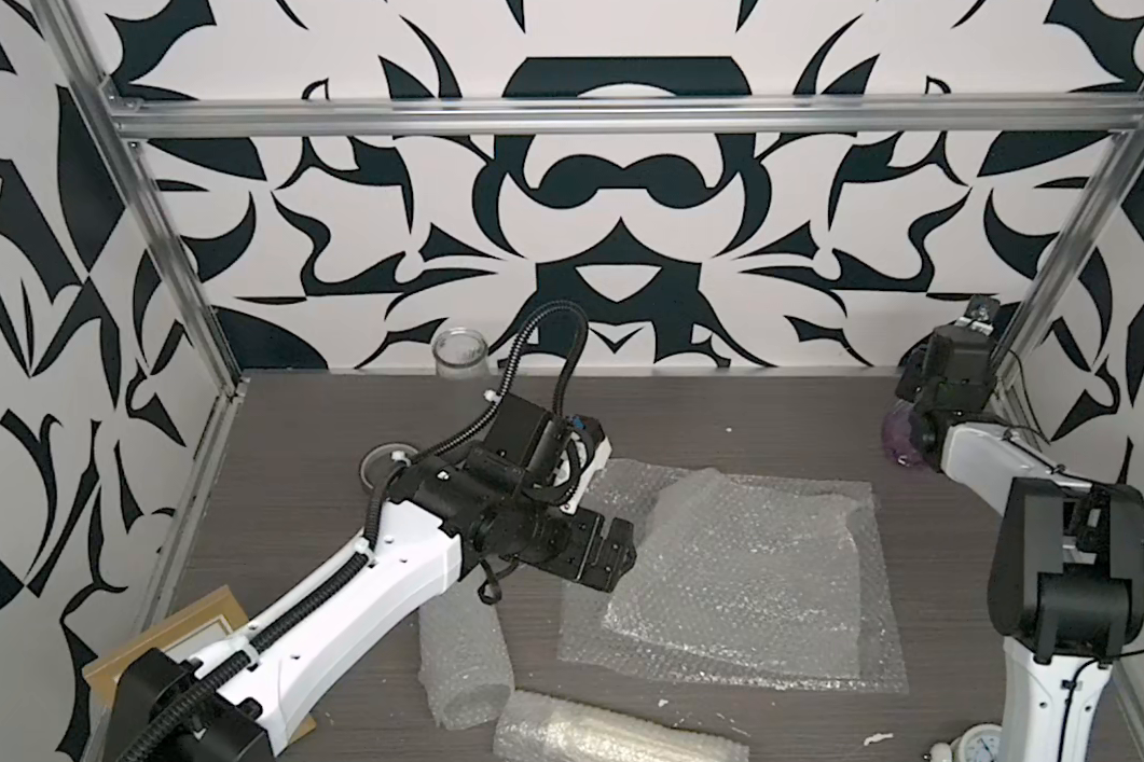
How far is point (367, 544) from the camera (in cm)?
51.6
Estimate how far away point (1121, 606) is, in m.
0.614
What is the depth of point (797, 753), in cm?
88.1
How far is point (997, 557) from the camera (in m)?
0.664
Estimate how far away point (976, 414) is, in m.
0.851
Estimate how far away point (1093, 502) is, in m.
0.651
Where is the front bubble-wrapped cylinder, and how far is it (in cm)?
(548, 737), 83.2 cm
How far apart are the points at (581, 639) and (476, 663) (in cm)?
14.8
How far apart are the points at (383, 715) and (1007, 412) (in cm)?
100.6
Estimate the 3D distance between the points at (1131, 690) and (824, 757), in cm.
40.9
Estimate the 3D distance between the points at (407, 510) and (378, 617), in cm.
7.7
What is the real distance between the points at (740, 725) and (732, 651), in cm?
8.4
